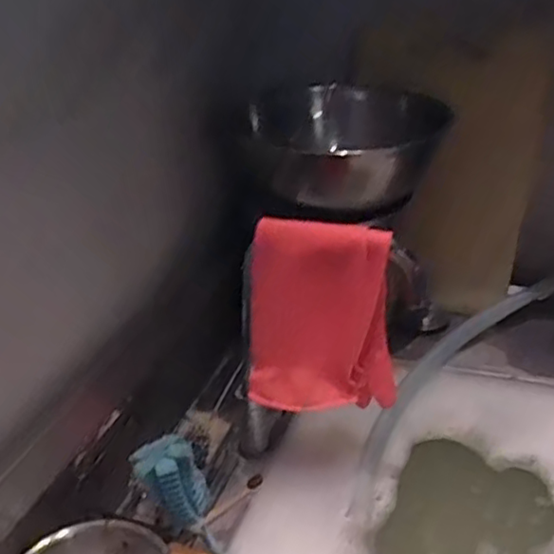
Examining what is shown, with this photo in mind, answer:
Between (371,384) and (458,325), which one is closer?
(371,384)

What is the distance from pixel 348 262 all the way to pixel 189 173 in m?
0.386

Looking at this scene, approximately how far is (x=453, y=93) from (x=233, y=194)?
404mm

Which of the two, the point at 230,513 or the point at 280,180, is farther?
the point at 280,180

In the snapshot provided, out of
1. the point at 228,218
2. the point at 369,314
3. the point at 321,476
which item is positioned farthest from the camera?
the point at 228,218

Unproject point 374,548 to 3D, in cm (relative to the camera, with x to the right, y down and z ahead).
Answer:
(11.5, 32.3, 77.8)

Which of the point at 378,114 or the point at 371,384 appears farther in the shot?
the point at 378,114

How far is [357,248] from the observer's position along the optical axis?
2.320 feet

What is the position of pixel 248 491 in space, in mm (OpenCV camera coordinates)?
(-36, 267, 828)

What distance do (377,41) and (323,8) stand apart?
9.6 cm

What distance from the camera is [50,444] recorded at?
2.447 ft

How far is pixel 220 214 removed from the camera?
1045 mm

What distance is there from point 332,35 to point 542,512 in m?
0.776

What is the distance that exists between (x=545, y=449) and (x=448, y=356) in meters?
0.219

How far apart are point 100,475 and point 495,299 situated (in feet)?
3.241

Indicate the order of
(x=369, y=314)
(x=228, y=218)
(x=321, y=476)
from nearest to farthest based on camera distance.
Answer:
(x=369, y=314) < (x=321, y=476) < (x=228, y=218)

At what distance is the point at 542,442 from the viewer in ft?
3.043

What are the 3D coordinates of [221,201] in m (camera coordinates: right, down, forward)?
(-0.082, -0.112, 1.031)

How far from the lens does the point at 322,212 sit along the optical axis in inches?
38.89

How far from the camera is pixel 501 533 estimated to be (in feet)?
2.623

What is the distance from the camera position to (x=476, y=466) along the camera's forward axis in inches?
35.24

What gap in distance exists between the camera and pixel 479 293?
56.75 inches

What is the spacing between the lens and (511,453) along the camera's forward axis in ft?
3.000
